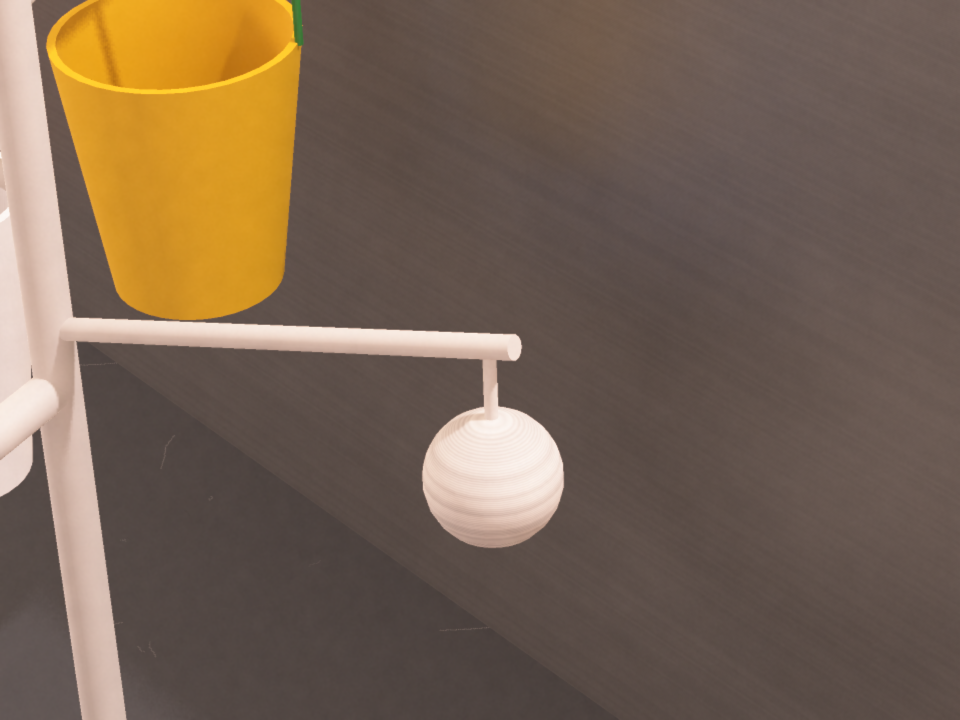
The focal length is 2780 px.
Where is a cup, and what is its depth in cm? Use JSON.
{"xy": [184, 149], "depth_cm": 91.9}
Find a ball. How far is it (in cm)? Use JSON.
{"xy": [493, 477], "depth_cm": 76.2}
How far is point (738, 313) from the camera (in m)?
0.91
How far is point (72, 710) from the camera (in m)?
1.08
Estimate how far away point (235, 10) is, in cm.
97.4
